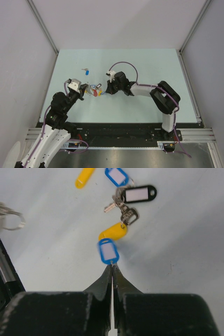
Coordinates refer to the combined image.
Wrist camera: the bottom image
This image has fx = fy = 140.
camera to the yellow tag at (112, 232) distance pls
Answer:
20.3 centimeters
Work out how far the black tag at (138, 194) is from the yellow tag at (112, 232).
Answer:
6.4 centimeters
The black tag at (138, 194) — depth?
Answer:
18.8 centimeters
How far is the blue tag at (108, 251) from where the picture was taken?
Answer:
17.8 centimeters
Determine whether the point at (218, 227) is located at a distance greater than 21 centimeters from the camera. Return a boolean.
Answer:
false
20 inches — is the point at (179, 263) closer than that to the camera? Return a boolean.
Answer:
true
